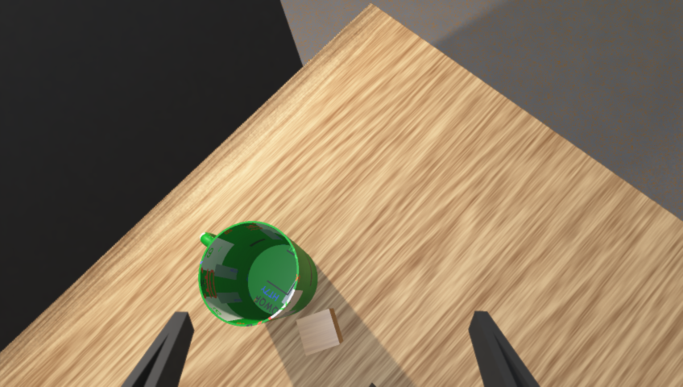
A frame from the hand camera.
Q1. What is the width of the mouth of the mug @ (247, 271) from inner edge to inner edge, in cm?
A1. ~8 cm

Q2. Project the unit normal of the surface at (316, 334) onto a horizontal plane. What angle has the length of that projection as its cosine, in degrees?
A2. ~90°

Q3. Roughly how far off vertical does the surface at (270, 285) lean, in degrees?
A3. ~90°

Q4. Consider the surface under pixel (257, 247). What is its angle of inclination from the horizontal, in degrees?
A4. ~88°

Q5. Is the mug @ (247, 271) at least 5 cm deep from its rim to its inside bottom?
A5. yes

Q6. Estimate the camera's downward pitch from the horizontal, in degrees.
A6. ~73°

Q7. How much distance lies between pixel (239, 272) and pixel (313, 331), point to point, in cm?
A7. ~10 cm

